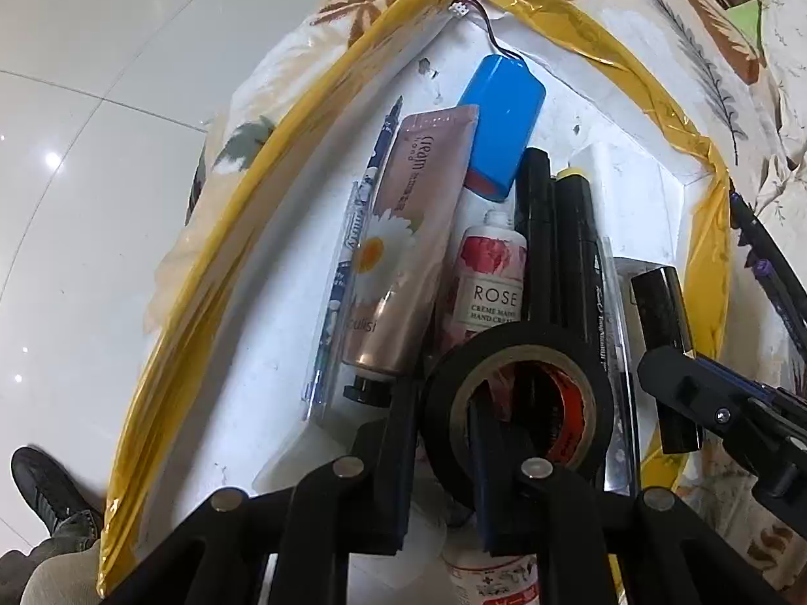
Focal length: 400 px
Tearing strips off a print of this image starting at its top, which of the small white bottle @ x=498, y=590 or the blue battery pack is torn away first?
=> the blue battery pack
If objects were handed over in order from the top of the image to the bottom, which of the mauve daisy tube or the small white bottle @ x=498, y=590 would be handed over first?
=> the mauve daisy tube
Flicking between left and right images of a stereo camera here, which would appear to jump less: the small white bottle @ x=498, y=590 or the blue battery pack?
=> the blue battery pack
